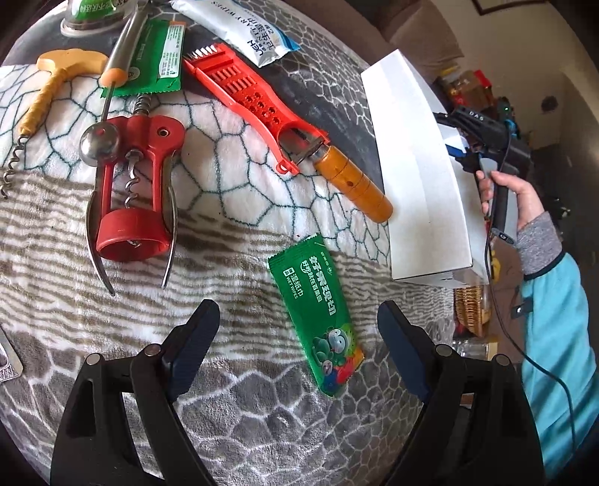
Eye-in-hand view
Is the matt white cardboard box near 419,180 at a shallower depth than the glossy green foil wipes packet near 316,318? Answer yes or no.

No

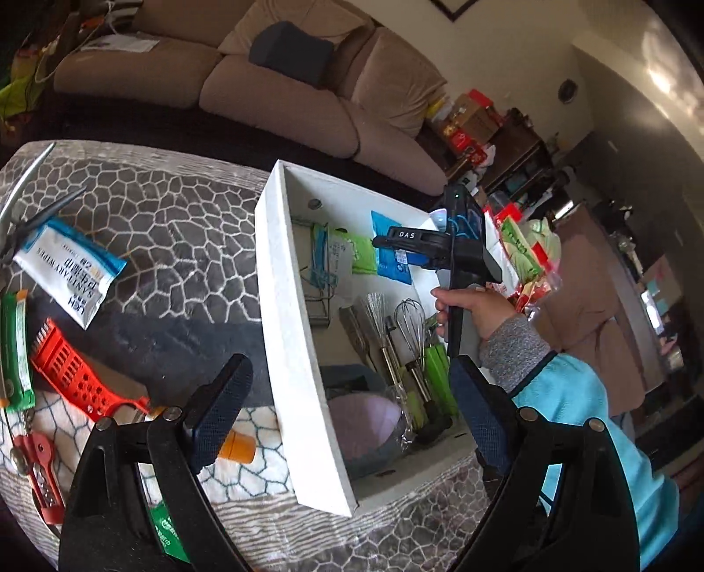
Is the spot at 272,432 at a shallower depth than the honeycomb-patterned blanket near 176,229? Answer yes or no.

Yes

